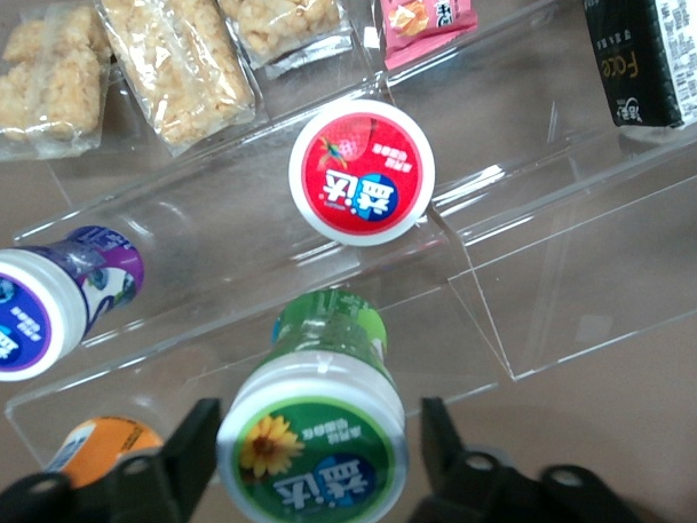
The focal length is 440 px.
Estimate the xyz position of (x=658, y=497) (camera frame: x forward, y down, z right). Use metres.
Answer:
(0.398, 0.216, 0.283)

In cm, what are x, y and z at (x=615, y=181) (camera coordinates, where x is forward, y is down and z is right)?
(32.9, -6.1, 20.1)

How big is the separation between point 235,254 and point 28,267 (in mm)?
172

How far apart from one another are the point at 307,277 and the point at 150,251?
0.125 m

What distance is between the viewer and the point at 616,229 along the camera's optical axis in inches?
13.26

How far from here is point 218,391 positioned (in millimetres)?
370

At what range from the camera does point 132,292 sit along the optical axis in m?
0.250

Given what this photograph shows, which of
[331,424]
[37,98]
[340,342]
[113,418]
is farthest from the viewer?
[37,98]

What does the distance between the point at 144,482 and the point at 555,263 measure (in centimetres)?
32.6

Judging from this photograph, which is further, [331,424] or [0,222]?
[0,222]

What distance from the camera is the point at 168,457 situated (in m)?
0.110

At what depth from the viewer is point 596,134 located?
319 mm

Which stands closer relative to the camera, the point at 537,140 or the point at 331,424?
the point at 331,424

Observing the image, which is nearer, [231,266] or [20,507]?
[20,507]

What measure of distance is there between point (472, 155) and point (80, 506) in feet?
0.997

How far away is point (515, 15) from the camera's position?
0.984 ft

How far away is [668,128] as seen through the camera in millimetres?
190

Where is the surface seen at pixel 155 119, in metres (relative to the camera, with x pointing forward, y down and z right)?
(0.280, -0.090, -0.123)

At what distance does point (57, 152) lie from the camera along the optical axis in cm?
27.2

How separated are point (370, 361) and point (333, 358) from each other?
0.52 inches

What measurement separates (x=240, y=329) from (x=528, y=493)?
29.2 centimetres

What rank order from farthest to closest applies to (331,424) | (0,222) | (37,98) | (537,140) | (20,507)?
(0,222), (537,140), (37,98), (331,424), (20,507)

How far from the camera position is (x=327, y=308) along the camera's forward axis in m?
0.176
